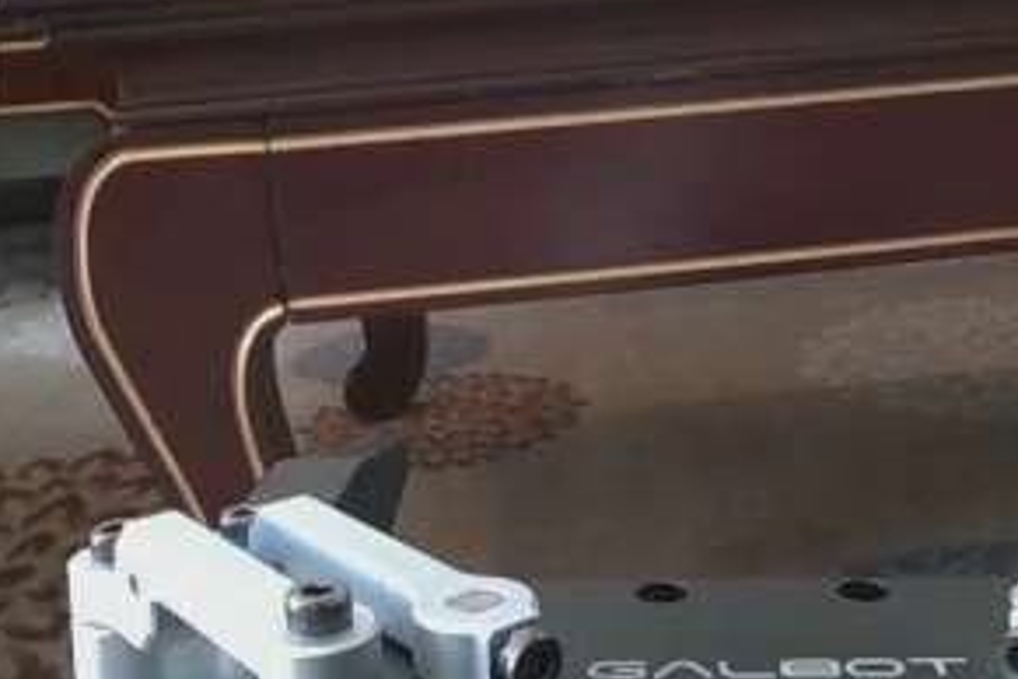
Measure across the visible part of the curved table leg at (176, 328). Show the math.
Actual size ≈ 11.3 cm
Edge pixels: (78, 336), (283, 321)
Size in pixels = √((283 − 78)² + (336 − 321)²) = 206 px
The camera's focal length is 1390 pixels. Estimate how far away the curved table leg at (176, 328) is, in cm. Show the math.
Depth = focal length × actual size / size in pixels = 1390 × 11.3 / 206 = 76.2 cm
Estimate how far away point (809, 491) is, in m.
1.242
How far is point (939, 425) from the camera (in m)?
1.372
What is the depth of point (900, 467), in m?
1.281
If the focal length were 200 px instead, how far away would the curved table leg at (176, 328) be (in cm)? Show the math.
Depth = focal length × actual size / size in pixels = 200 × 11.3 / 206 = 11.0 cm
